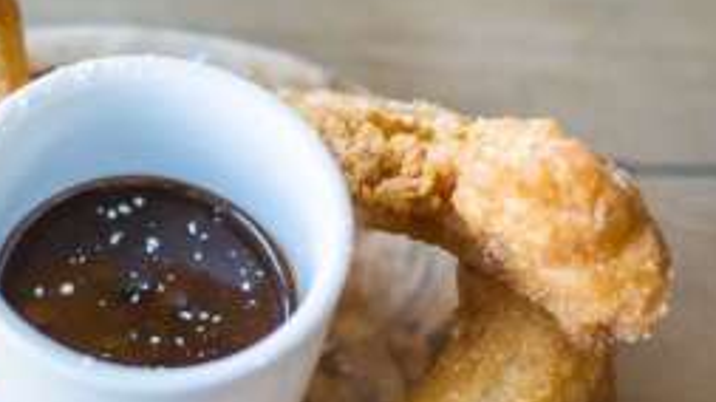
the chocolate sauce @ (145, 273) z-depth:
41.7 centimetres.
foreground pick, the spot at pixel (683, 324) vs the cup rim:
The cup rim.
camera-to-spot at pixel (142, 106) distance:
41.6 centimetres.
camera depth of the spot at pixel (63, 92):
40.9 centimetres.
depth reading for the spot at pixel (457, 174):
42.3 centimetres.
